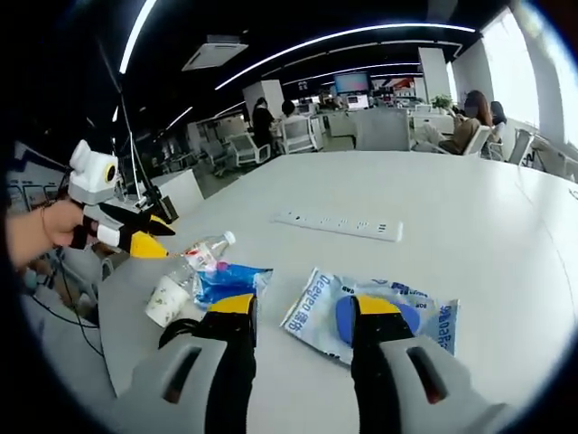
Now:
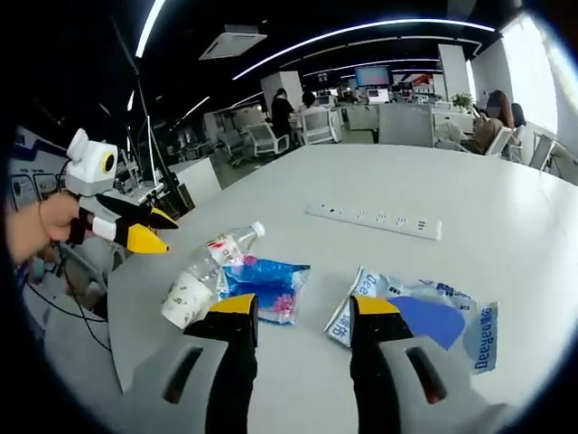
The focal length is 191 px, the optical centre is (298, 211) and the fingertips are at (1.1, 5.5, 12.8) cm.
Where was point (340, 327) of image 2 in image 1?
[295, 322]
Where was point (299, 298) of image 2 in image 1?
[261, 297]
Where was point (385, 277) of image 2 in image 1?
[338, 277]
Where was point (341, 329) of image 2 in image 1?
[297, 324]
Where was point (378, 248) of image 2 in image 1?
[337, 251]
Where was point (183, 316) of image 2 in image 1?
[164, 315]
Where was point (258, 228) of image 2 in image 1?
[229, 236]
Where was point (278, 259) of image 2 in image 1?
[247, 263]
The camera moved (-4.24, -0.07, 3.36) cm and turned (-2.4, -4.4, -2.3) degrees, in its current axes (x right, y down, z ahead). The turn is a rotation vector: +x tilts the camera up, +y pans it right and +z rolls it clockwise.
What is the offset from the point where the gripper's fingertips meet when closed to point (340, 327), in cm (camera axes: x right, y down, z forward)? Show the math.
Match in image 1: (295, 322)
Lens distortion: too large to triangulate
Depth by eye ≈ 18.9 cm
Right of the camera ≈ 4.9 cm
Down from the camera ≈ 13.6 cm
Offset = (right, down, depth) - fingertips = (4.9, 13.6, 18.9) - (1.1, 5.5, 12.8) = (3.8, 8.1, 6.1) cm
Between the fingers? no
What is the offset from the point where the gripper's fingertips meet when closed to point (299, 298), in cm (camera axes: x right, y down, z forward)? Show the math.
Match in image 1: (261, 297)
Lens distortion: too large to triangulate
Depth by eye ≈ 25.1 cm
Right of the camera ≈ 0.2 cm
Down from the camera ≈ 12.4 cm
Offset = (right, down, depth) - fingertips = (0.2, 12.4, 25.1) - (1.1, 5.5, 12.8) = (-0.9, 6.9, 12.3) cm
Between the fingers? no
